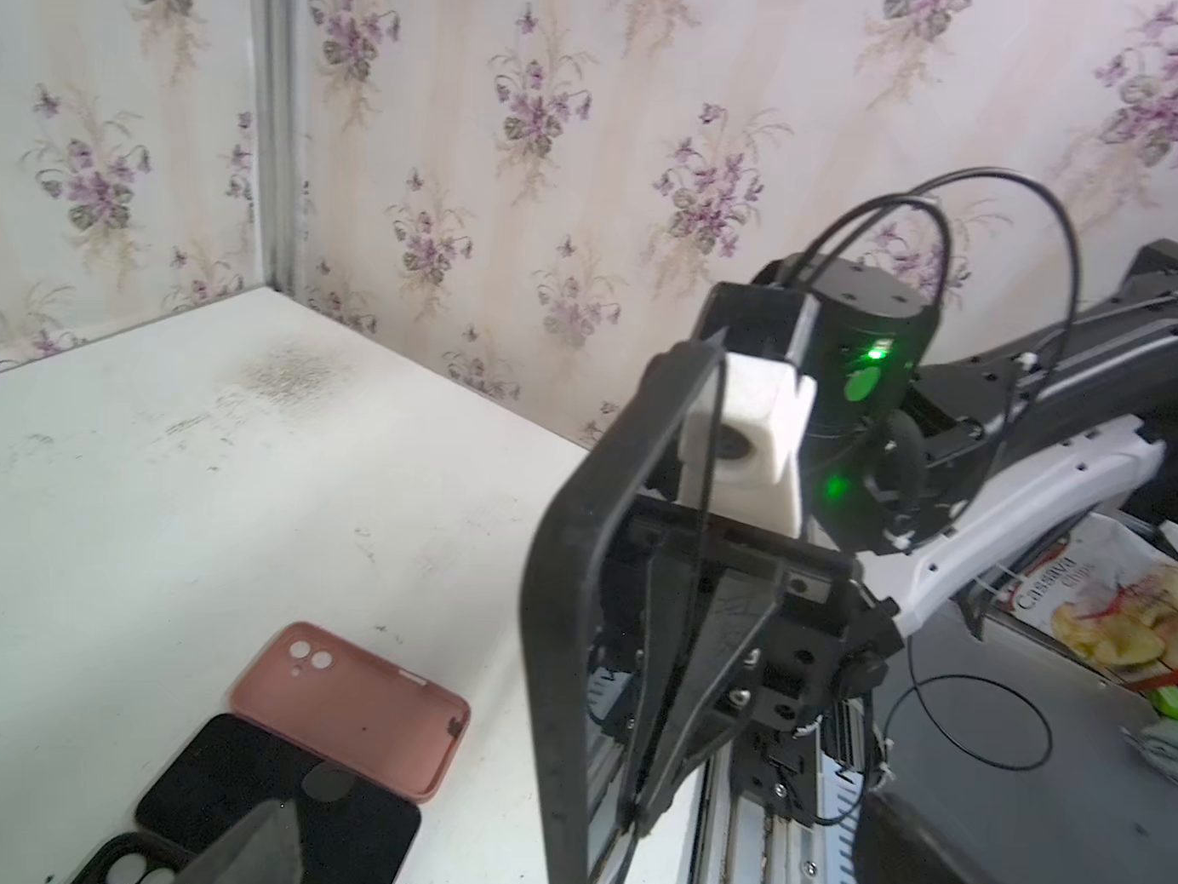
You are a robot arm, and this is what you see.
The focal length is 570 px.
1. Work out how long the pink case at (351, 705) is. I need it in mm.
approx. 155 millimeters
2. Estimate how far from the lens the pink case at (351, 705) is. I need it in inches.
approx. 16.0 inches
